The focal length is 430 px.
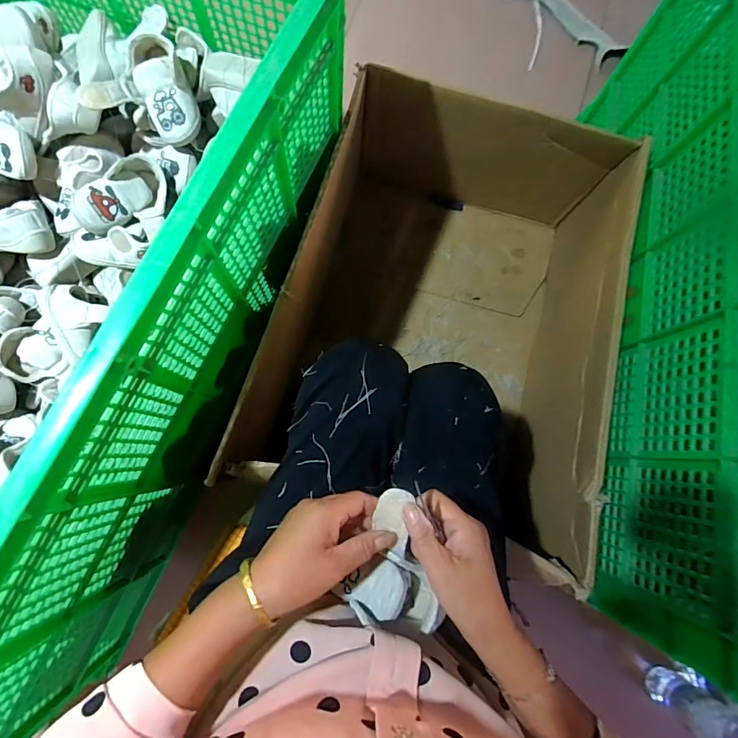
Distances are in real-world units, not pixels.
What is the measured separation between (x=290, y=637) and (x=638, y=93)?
0.987 meters

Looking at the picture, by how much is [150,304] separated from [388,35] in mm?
1010

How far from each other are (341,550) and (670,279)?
56.6 centimetres

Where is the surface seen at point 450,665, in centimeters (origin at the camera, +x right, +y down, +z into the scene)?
(7.4, 27.6, 42.8)

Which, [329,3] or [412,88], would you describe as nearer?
[329,3]

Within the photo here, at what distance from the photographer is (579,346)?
72.7 cm

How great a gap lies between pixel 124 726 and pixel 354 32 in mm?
1317

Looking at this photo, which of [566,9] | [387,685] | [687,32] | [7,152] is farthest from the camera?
[566,9]

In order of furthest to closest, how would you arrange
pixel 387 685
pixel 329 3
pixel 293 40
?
pixel 329 3 → pixel 293 40 → pixel 387 685

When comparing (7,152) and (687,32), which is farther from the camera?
(687,32)

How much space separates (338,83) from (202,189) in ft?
1.160

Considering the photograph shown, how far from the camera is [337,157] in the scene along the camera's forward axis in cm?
64.4

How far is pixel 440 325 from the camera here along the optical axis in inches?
35.72

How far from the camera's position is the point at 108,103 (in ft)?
1.837

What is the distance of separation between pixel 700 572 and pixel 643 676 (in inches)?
20.97

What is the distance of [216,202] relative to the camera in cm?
39.6

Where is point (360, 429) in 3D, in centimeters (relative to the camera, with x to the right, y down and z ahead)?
(-1.1, 6.2, 45.8)

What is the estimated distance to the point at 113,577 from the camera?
60.0 cm

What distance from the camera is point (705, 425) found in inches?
19.83

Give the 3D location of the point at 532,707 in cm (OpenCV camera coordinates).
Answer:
(12.0, 25.1, 34.6)

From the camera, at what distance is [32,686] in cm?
50.6

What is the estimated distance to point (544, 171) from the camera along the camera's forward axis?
0.854 metres

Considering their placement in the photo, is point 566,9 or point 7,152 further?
point 566,9
